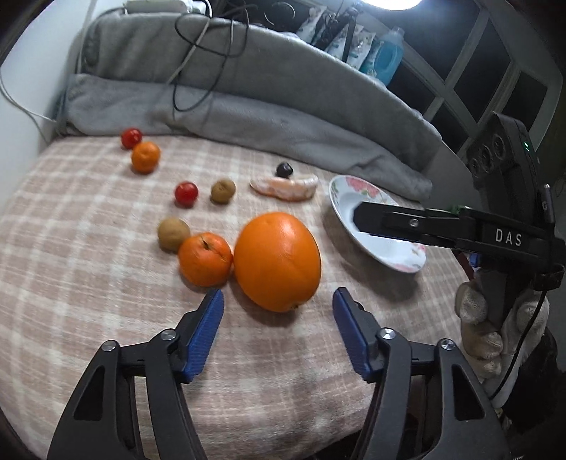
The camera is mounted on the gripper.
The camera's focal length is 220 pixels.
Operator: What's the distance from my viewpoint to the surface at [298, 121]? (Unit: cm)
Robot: It's 33.0 centimeters away.
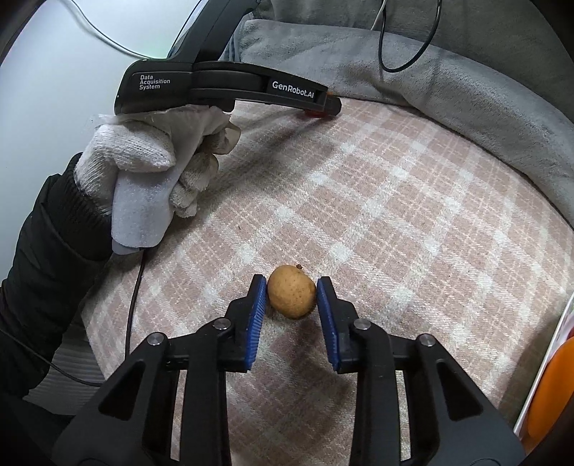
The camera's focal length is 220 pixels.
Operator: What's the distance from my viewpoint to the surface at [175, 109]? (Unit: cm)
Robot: It's 8.9 centimeters away.
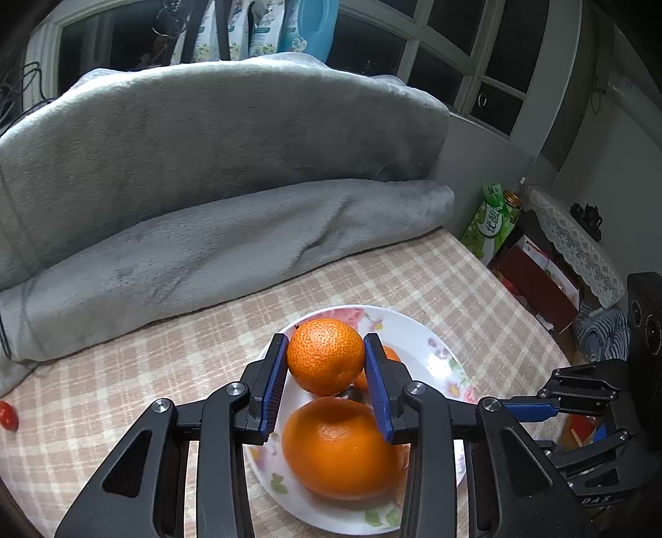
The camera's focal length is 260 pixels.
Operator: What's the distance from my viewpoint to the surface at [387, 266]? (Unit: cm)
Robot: It's 30.4 centimeters away.
